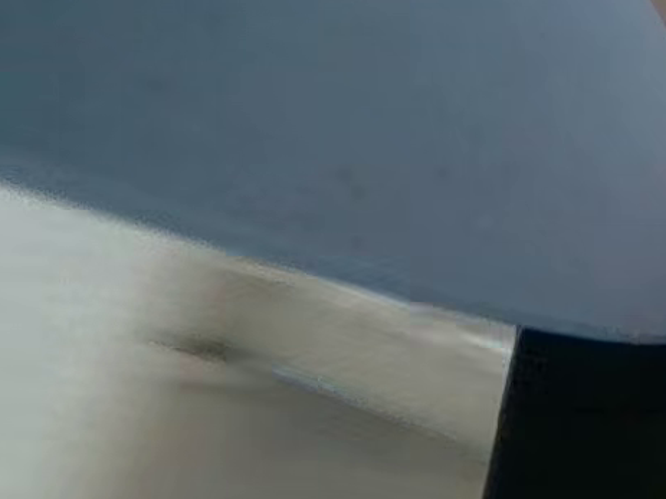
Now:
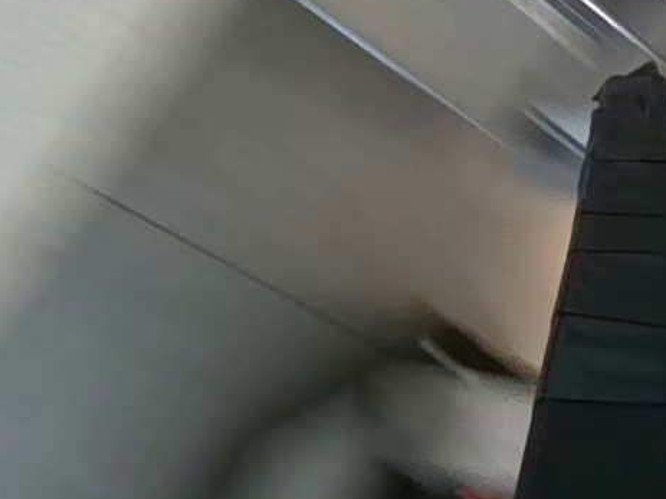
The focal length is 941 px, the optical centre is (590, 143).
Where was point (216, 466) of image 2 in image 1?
out of view
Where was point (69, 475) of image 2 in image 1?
out of view
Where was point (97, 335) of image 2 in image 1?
out of view
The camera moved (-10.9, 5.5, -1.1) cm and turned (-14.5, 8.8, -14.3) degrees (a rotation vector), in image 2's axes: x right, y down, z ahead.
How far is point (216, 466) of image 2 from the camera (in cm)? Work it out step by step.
In image 1: out of view, so can't triangulate
Estimated depth ≈ 108.2 cm
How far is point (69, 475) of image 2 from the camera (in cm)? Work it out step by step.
In image 1: out of view, so can't triangulate
Estimated depth ≈ 102.5 cm
